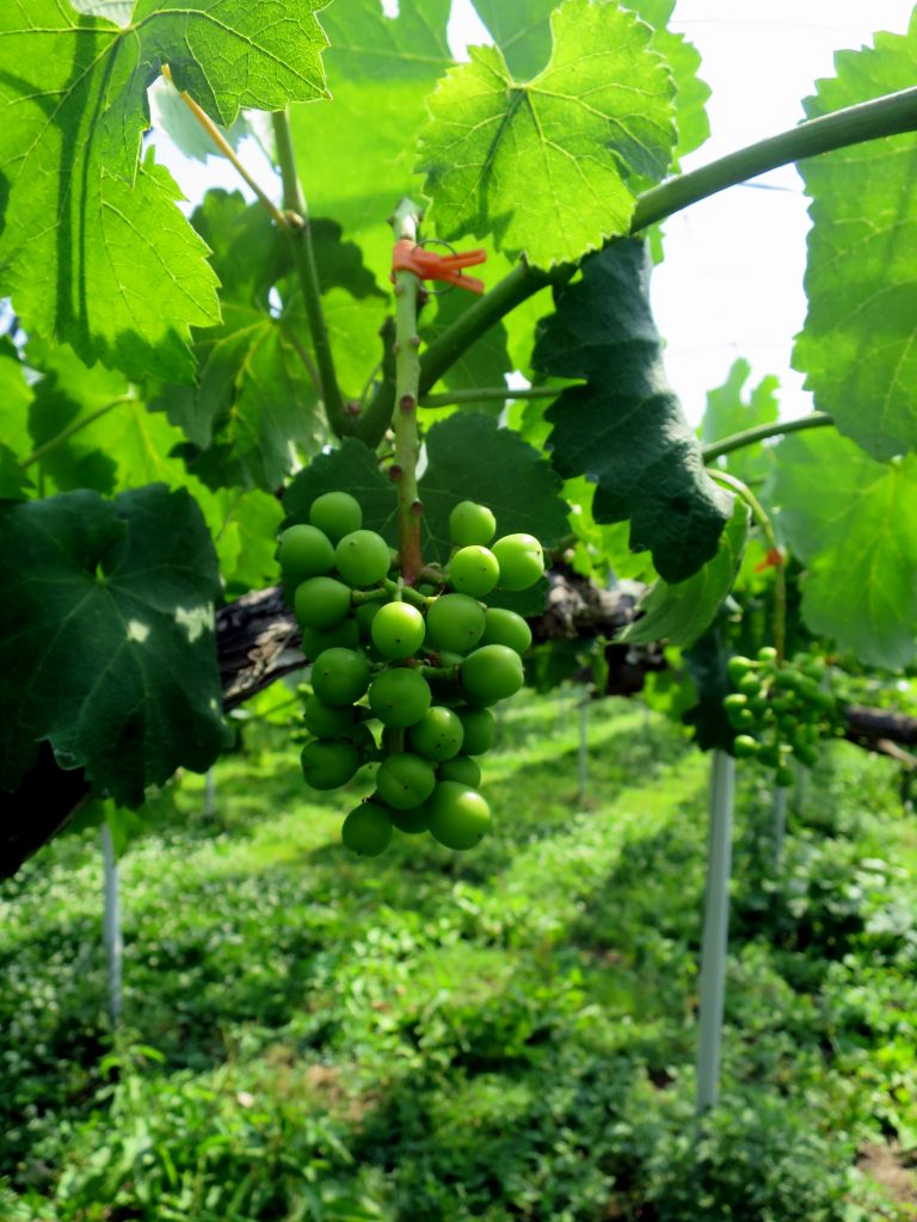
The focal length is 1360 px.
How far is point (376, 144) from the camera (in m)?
0.63
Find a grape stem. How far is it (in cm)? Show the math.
Location: (406, 397)
Edges: (402, 199), (410, 584)
Size in pixels = √((410 - 402)² + (584 - 199)²) = 385 px
Real size ≈ 11.7 cm
Depth = focal length · real size / size in pixels = 1360 · 11.7 / 385 = 41.3 cm
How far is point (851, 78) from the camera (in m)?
0.52
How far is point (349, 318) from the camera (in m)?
0.69
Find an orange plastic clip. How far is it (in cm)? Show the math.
Location: (438, 264)
Edges: (393, 254), (482, 282)
Size in pixels = √((482 - 393)² + (282 - 254)²) = 93 px
Real size ≈ 3.3 cm
Depth = focal length · real size / size in pixels = 1360 · 3.3 / 93 = 48.3 cm
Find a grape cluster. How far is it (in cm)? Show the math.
Location: (405, 667)
Edges: (349, 494), (414, 833)
Size in pixels = √((414 - 349)² + (833 - 494)²) = 345 px
Real size ≈ 10.2 cm
Depth = focal length · real size / size in pixels = 1360 · 10.2 / 345 = 40.2 cm
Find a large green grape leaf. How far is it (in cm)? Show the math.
Location: (627, 415)
Edges: (586, 261), (681, 579)
Size in pixels = √((681 - 586)² + (579 - 261)²) = 332 px
Real size ≈ 12.5 cm
Depth = focal length · real size / size in pixels = 1360 · 12.5 / 332 = 51.2 cm
